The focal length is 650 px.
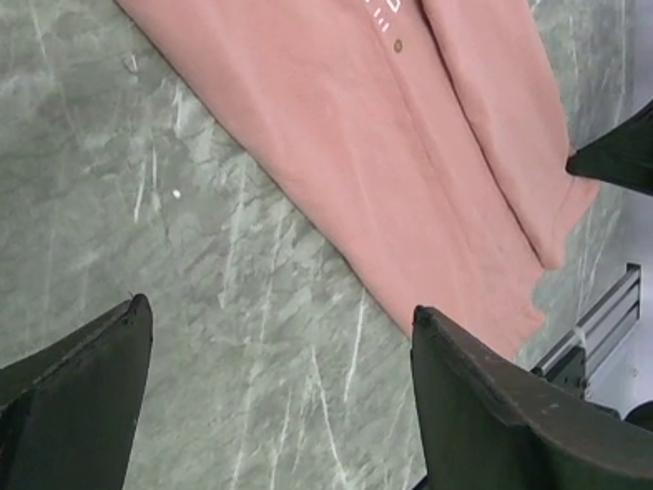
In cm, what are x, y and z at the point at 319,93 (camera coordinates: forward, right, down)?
(32.8, -0.3, -7.6)

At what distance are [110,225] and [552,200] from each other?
1.317 feet

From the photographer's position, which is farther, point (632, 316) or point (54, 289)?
point (632, 316)

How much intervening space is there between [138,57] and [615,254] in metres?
0.62

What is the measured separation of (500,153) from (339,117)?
0.17 m

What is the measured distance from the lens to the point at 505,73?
45.9 centimetres

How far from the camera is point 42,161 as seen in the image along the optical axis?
229mm

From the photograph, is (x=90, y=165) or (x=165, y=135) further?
(x=165, y=135)

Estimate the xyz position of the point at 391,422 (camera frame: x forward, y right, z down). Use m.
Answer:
(0.425, 0.042, 0.115)

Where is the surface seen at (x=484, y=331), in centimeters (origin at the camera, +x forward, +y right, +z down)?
(49.6, 11.9, 6.5)

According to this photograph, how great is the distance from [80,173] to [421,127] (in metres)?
0.22

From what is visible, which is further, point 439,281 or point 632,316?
point 632,316

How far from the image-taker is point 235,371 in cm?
31.4

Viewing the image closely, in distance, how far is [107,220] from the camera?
0.25 m

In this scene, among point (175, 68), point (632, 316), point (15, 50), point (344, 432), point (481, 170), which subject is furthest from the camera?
point (632, 316)

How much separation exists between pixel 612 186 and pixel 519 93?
267 mm

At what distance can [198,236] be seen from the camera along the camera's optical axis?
0.938ft

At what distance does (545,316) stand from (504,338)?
0.320 ft

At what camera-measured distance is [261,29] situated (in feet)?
0.96

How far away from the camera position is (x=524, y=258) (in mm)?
533

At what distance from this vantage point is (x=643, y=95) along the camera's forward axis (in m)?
0.70

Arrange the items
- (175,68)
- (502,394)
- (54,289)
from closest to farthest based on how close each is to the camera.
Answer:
(502,394) → (54,289) → (175,68)

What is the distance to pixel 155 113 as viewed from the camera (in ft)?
0.86
